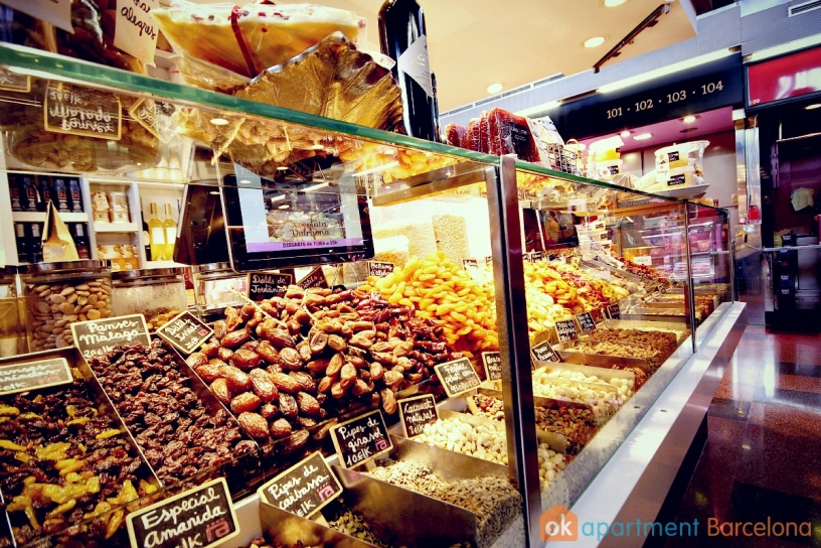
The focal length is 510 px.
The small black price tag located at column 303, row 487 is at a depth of 72.0 cm.
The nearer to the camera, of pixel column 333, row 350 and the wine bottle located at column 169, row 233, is pixel column 333, row 350.
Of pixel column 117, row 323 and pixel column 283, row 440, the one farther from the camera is pixel column 117, row 323.
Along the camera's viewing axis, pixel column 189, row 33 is 60.5 cm out.
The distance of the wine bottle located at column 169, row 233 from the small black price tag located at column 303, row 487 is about 227.9 cm.
